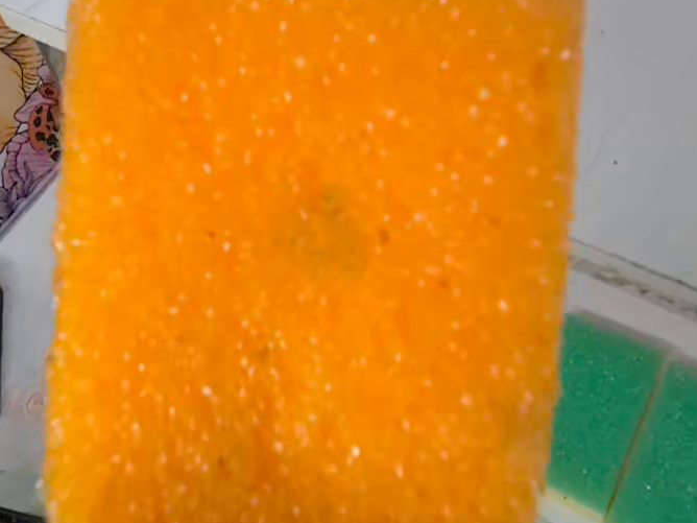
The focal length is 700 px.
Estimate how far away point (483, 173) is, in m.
0.086
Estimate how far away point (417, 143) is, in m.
0.086
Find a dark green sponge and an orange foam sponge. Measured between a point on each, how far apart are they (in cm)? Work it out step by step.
Dark green sponge: pixel (609, 367), depth ≈ 46.8 cm
Orange foam sponge: pixel (325, 107), depth ≈ 8.6 cm
Difference across the image ≈ 23.4 cm
Depth difference = 46.8 - 8.6 = 38.2 cm
Total distance = sqrt(difference across the image^2 + depth difference^2) = sqrt(23.4^2 + 38.2^2) = 44.8 cm
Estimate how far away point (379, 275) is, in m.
0.086
